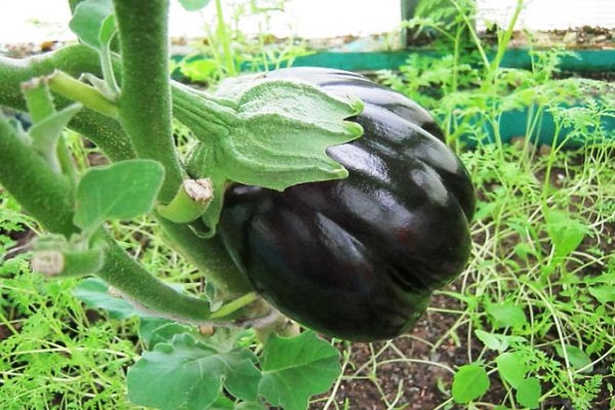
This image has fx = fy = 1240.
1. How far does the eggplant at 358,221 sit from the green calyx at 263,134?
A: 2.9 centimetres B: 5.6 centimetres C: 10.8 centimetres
B
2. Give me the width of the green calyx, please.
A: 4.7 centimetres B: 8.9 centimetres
A
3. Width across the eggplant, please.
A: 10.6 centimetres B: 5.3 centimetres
A
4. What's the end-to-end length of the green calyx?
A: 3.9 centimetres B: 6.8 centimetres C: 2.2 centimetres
B
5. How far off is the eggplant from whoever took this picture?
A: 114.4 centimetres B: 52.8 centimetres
B
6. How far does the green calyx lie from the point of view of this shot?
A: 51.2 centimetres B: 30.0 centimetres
A
